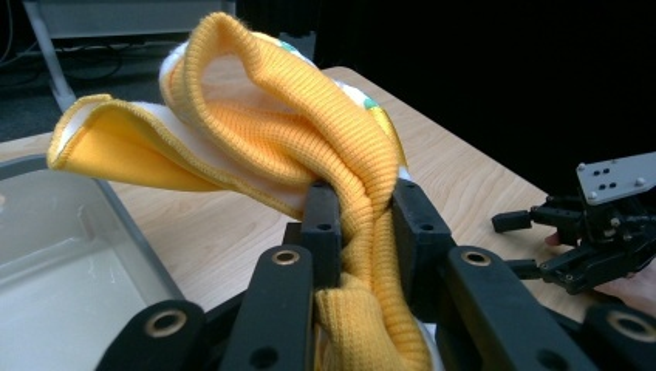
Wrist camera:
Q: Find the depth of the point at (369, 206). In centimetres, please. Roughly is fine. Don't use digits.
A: Ten centimetres
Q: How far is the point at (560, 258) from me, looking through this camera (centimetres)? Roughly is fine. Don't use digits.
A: Thirty-two centimetres
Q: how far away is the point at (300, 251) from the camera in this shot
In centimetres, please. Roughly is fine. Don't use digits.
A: Seven centimetres
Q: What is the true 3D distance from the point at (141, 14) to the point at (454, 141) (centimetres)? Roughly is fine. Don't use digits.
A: One hundred sixty-four centimetres
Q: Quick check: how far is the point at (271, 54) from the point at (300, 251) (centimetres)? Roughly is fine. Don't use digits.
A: Six centimetres
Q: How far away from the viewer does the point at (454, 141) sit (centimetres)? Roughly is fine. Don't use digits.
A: Fifty-four centimetres
